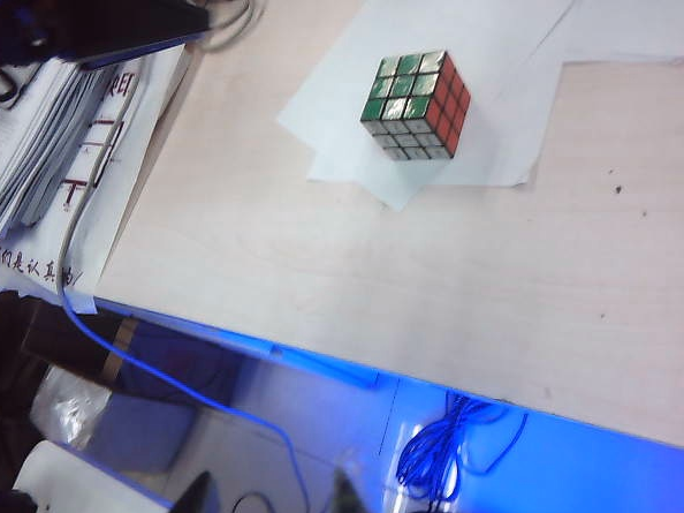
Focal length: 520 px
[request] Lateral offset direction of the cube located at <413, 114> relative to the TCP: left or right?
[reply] right
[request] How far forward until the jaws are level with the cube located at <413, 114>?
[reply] 32.5 cm
